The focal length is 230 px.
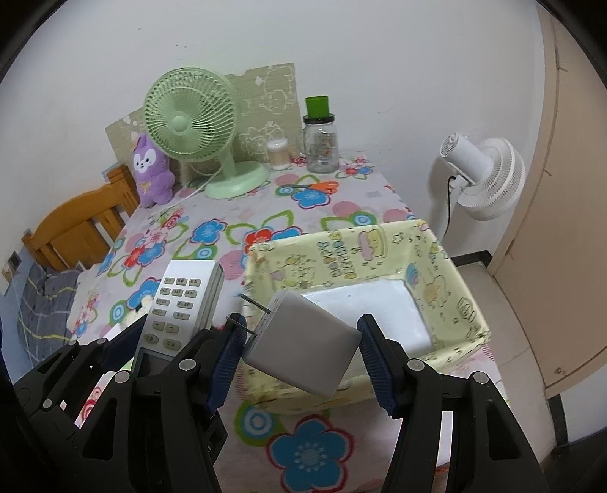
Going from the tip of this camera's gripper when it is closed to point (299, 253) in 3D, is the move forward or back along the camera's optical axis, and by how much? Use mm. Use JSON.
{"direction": "forward", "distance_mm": 119}

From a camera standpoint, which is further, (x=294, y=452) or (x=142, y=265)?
(x=142, y=265)

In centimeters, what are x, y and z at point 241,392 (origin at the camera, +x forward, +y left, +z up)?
(22.7, 6.7, -14.9)

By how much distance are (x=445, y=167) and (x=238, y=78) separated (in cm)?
73.8

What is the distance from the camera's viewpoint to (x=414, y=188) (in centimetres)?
75.3

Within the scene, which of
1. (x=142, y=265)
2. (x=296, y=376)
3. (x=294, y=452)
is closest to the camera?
(x=296, y=376)

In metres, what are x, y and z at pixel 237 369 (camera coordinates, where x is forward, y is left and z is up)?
(0.247, 0.075, -0.129)

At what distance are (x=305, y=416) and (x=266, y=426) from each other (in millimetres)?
43

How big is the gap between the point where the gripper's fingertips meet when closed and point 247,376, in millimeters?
65

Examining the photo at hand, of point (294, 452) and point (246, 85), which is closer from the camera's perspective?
point (294, 452)

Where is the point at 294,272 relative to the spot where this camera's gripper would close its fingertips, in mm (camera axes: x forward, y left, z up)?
(137, 10, 22)

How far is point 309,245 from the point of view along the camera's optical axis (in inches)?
9.55

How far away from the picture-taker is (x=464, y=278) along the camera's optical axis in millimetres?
1112

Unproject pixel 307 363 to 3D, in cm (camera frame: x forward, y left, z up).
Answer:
(9.7, -0.3, -4.6)

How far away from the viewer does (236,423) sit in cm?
20.2

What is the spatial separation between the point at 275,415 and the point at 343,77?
0.723m

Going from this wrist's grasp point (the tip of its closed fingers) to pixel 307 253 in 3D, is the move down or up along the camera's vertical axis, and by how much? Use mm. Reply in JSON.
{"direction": "up", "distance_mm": 43}

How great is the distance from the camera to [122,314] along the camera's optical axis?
31.9 cm

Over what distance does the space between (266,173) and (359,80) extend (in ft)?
1.224

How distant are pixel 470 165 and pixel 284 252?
0.613 m

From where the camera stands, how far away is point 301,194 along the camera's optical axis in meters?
0.486

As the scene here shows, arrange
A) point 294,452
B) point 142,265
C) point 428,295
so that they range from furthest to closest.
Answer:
point 142,265 > point 428,295 > point 294,452

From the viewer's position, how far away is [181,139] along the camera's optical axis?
374 mm

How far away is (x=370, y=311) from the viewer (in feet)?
0.894

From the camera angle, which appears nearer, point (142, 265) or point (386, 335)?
point (386, 335)

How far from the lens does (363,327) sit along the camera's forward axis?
0.107m

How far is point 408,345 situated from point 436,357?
0.104 meters
